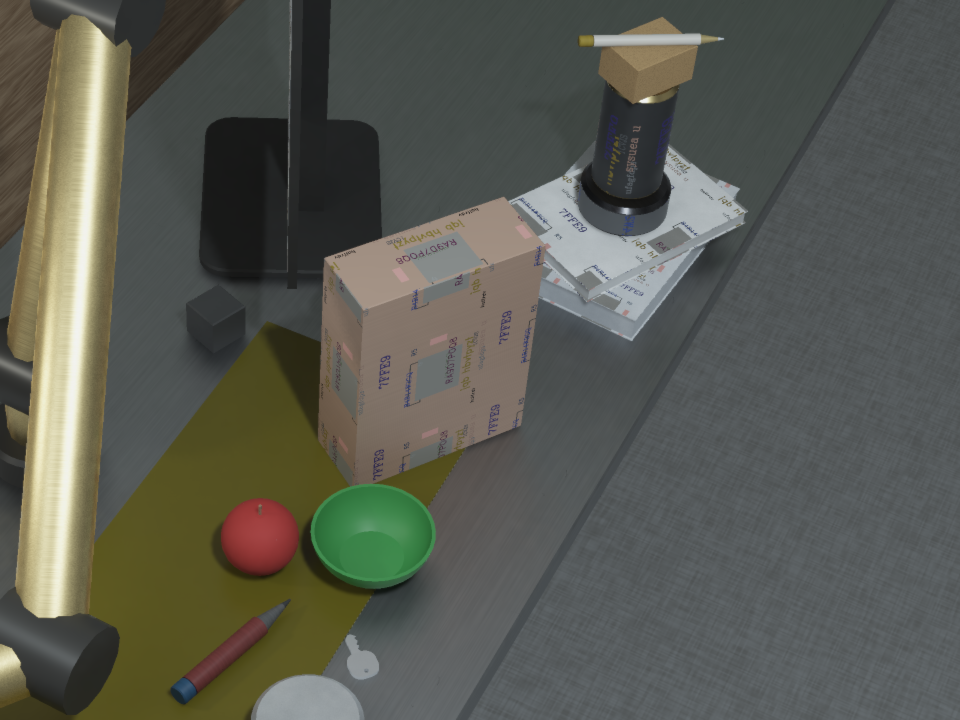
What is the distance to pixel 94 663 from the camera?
1478 millimetres

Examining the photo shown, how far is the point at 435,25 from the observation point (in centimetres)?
222.4

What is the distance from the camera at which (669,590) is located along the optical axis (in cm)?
264.0

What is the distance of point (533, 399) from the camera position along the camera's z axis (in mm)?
1862

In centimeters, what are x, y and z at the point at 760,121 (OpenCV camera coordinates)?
(28.7, -24.4, 215.5)

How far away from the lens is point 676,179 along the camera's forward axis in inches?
79.43

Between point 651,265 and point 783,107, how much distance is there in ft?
1.06

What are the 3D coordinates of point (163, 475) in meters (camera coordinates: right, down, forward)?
(-0.266, 0.097, 1.766)

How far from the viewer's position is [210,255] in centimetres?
194.2

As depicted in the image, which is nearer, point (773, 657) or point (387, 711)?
point (387, 711)

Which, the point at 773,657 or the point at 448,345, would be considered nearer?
the point at 448,345

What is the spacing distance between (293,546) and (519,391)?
25.0 cm

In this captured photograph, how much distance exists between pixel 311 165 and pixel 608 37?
31.2cm

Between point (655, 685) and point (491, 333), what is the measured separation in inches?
36.89

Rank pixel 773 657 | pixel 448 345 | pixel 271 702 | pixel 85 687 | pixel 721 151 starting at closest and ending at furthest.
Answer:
pixel 85 687
pixel 271 702
pixel 448 345
pixel 721 151
pixel 773 657

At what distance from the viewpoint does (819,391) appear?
9.513 feet

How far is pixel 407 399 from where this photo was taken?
1722 millimetres

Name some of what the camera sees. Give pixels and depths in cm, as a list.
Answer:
- box [427,340]: 168.3 cm
- can [632,142]: 188.5 cm
